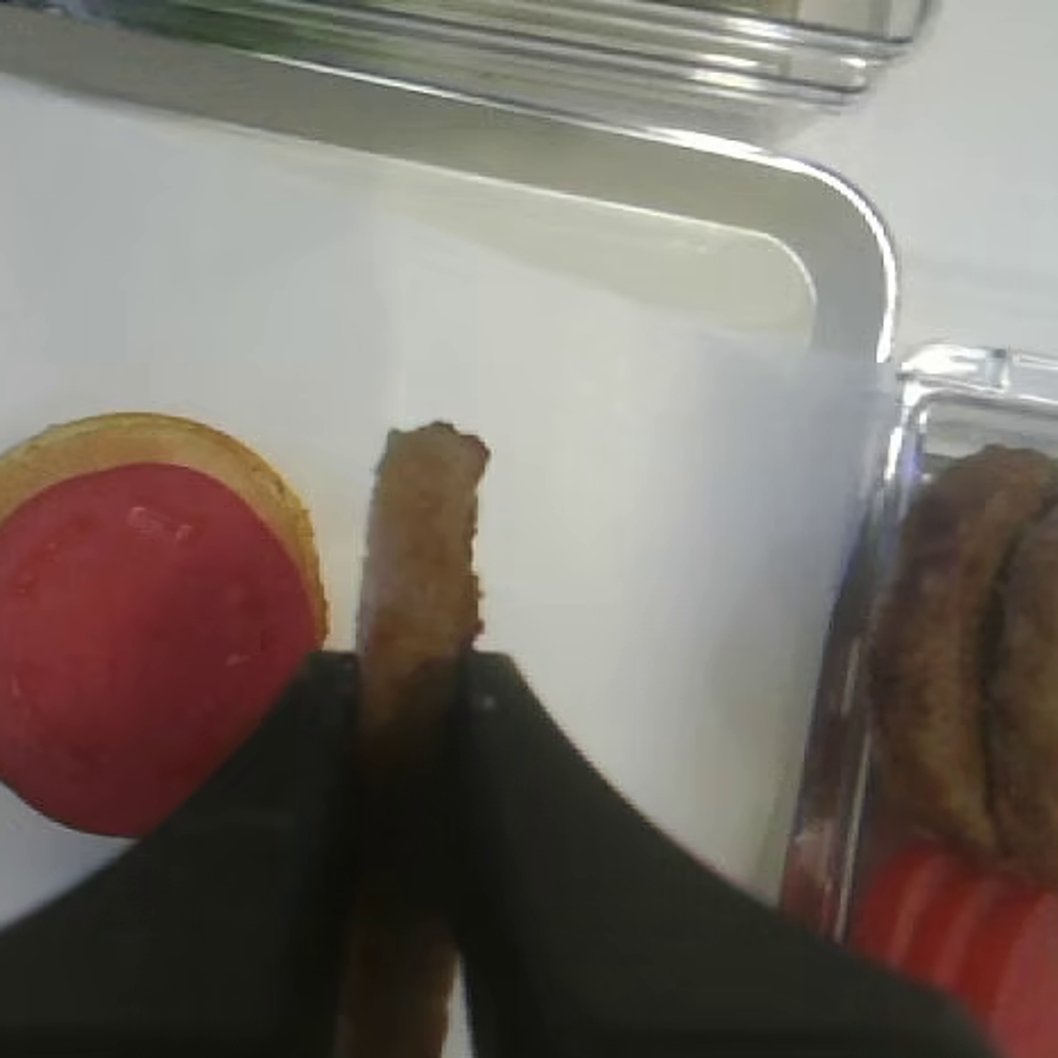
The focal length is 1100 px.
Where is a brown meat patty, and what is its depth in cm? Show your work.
Pixel: (966, 519)
Edges: (918, 822), (988, 446)
Span in the image = sqrt((988 - 918)^2 + (822 - 446)^2) = 382 px
Real span ≈ 8.0 cm
Depth = focal length * real span / span in the image = 1100 * 8.0 / 382 = 23.0 cm
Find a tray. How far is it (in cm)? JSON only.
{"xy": [966, 397], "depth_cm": 24.0}
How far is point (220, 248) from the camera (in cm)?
27.8
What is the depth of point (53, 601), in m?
0.25
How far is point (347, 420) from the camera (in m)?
0.28
